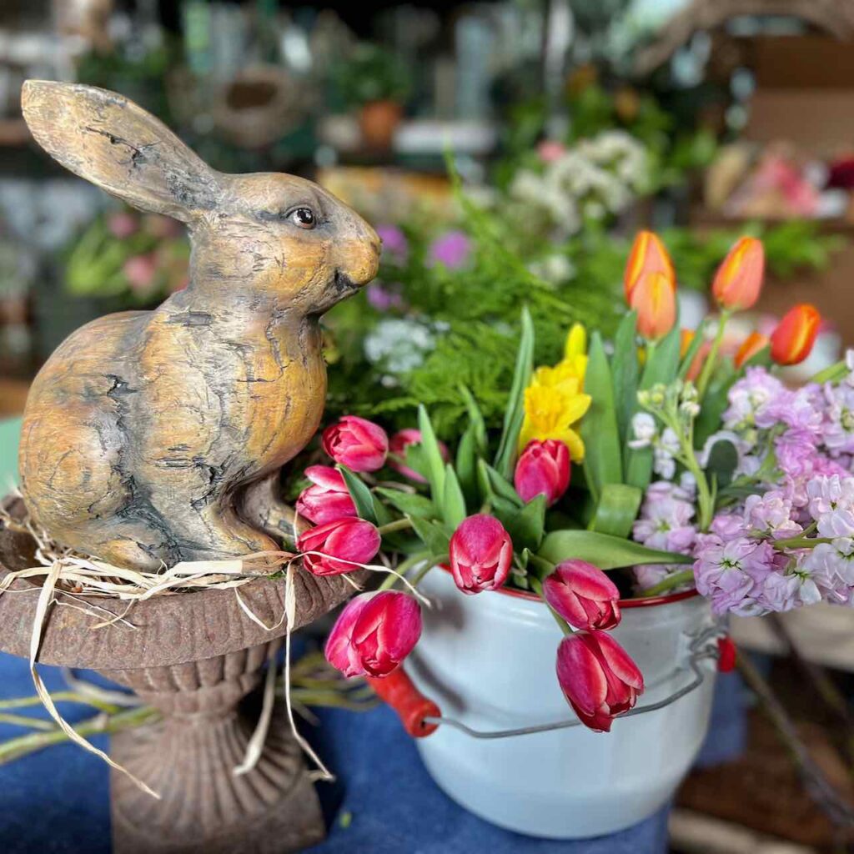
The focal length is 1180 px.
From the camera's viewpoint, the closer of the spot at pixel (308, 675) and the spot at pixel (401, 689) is the spot at pixel (401, 689).
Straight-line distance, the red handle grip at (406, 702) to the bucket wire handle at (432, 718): 0.9 inches.
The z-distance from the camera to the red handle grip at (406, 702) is 30.4 inches.
